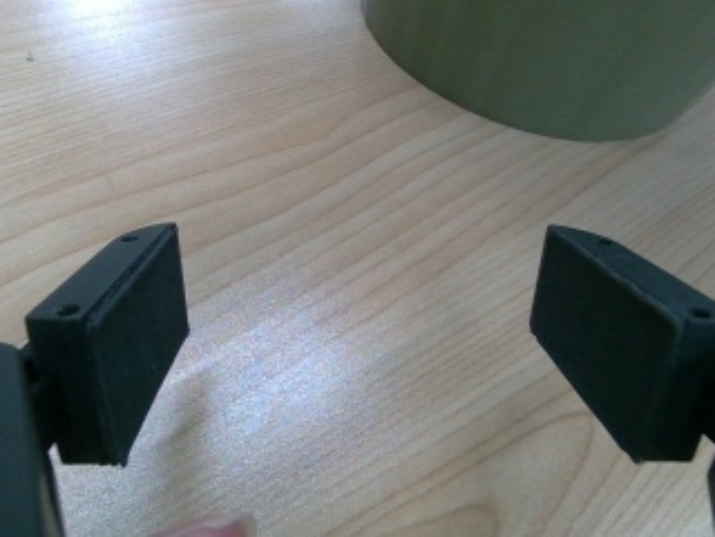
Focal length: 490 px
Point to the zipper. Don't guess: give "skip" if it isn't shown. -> skip
